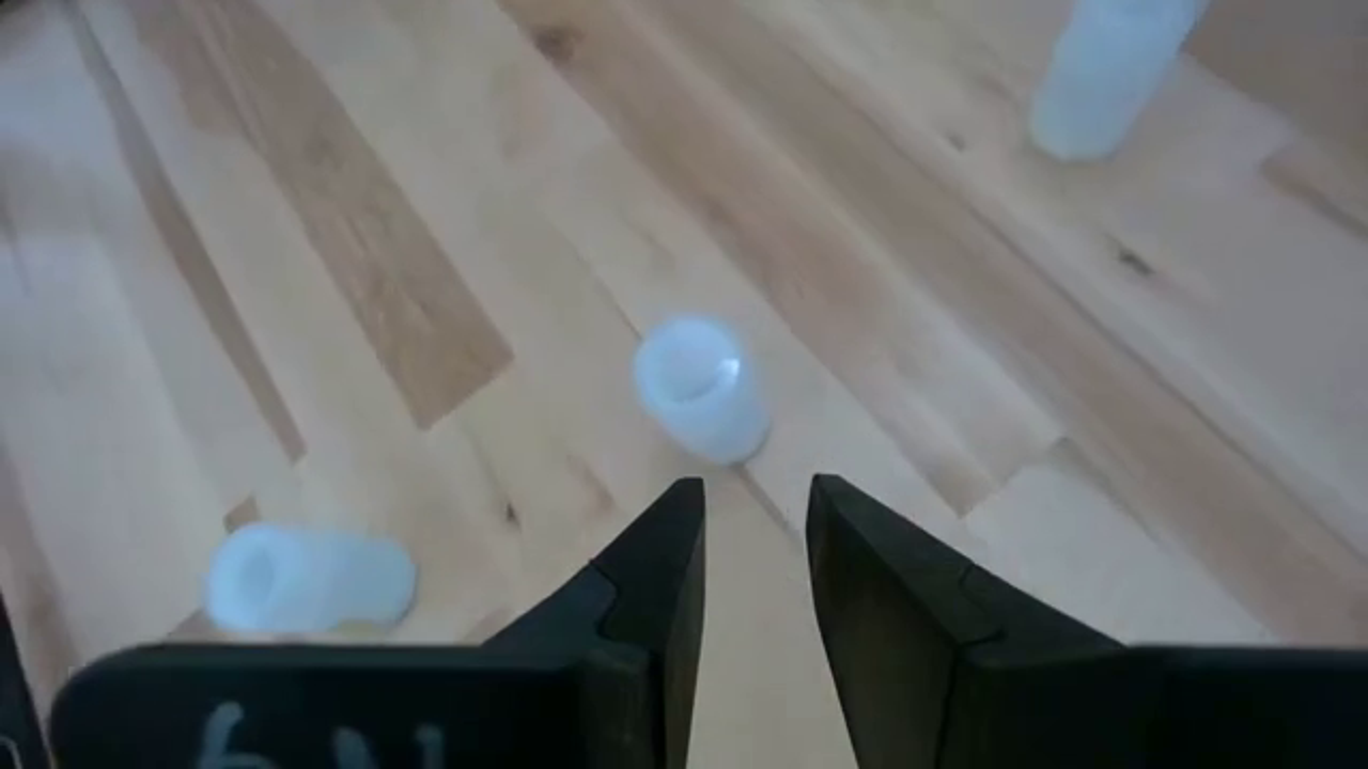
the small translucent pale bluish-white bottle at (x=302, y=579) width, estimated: 3.1 cm.
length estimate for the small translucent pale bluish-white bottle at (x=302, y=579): 6.5 cm.
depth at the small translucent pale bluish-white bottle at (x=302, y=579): 20.2 cm.
